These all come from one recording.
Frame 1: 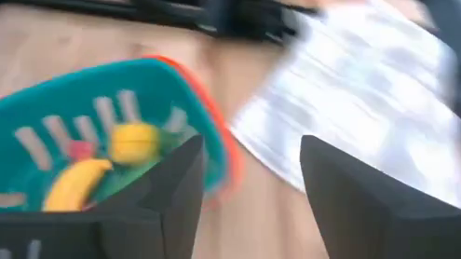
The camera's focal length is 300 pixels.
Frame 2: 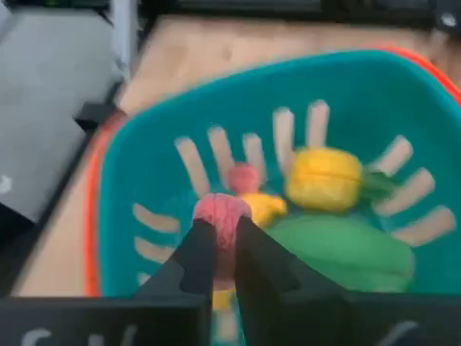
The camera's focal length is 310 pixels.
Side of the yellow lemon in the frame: right.
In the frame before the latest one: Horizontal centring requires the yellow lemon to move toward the right.
